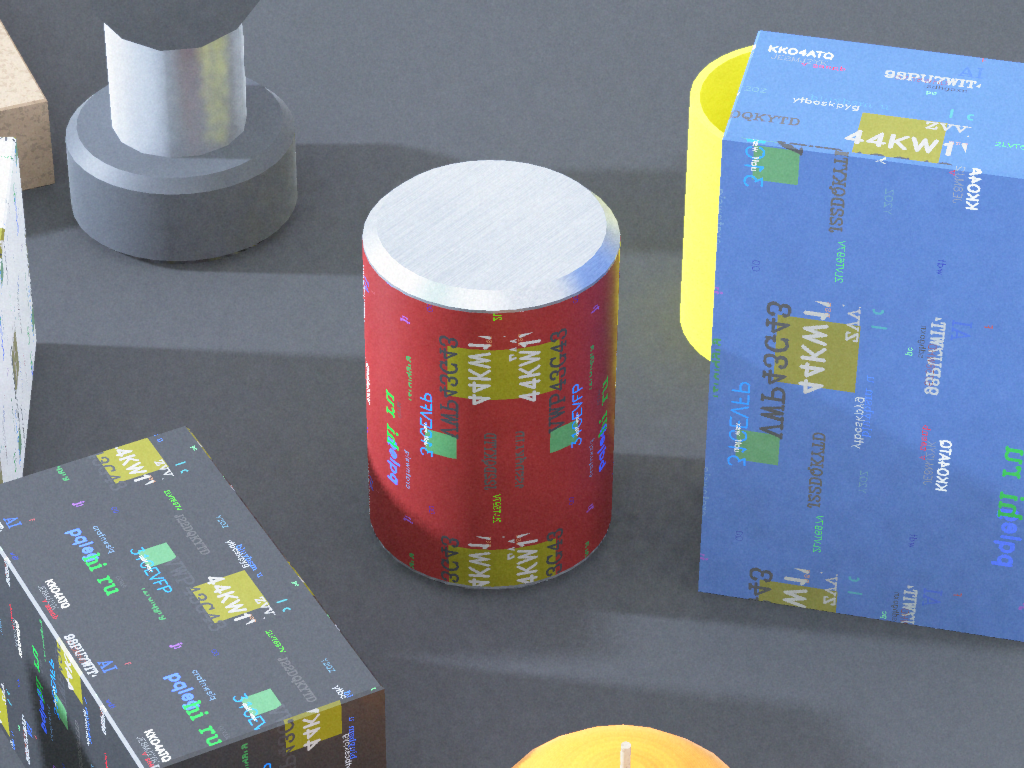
The width across the can works out to 7.2 cm.
The longest side of the can is approximately 12.7 cm.
The camera is separated from the can by 93.7 cm.
